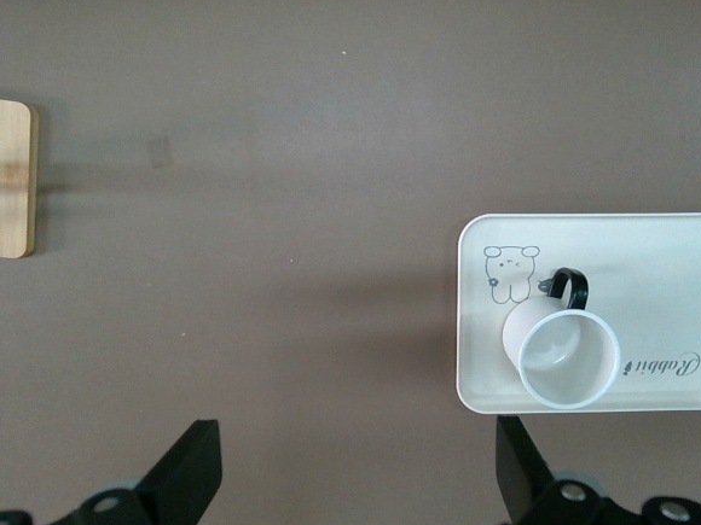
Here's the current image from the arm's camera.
Q: In the camera view, which side of the handle at (x=578, y=295), left or right, faces away from the gripper?
(A) right
(B) left
A: A
Q: If this image is rotated 90 degrees counterclockwise, would the handle at (x=578, y=295) end up below or above the gripper?
(A) above
(B) below
A: A
